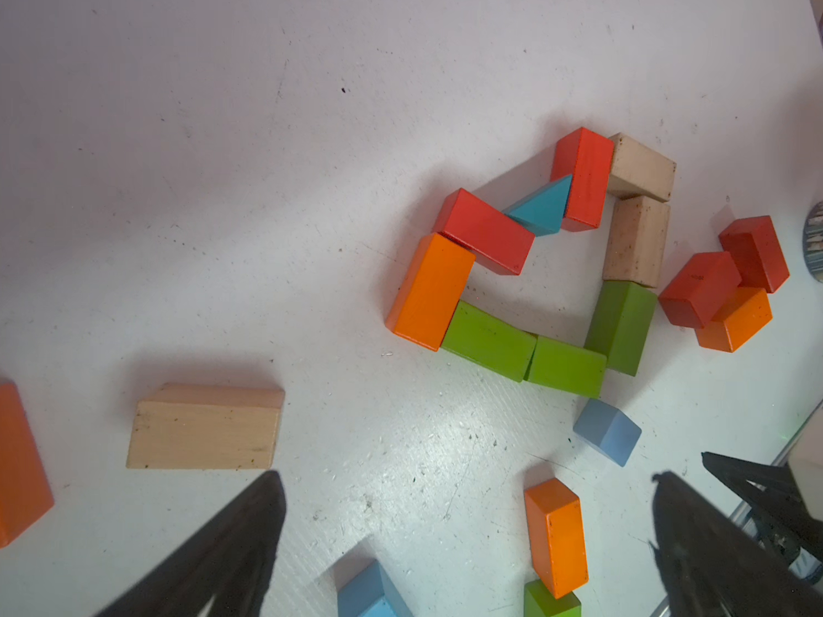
Is the light blue block located at x=606, y=427 positioned to the left or right of the gripper in this frame? Answer: right
The plain wooden block located at x=205, y=427 is to the right of the end effector, true? (yes/no) Answer: No.
In order to align with the light blue cube located at x=370, y=600, should the arm translate left or right? Answer: left
you need to point at the light blue cube located at x=370, y=600 - up or down in your camera picture? Answer: down
how far ahead along the gripper direction is the plain wooden block located at x=205, y=427
Report lengths in centimetres. Answer: 6.5
With 6.9 centimeters more along my pointing direction, would I still be short of the light blue cube located at x=370, y=600? (yes/no) Answer: No.
